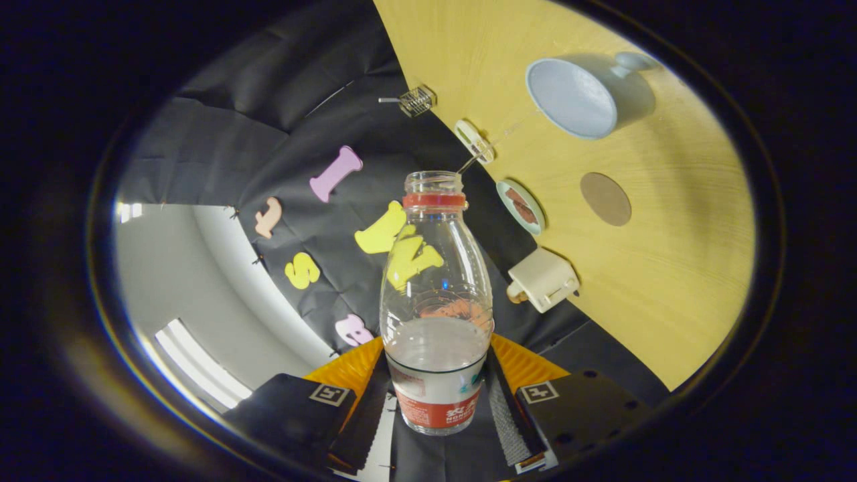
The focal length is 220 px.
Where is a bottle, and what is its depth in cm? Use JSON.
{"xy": [436, 285], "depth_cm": 9.5}
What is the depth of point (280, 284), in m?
1.151
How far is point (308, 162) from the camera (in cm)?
86.6
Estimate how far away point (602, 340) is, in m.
0.683
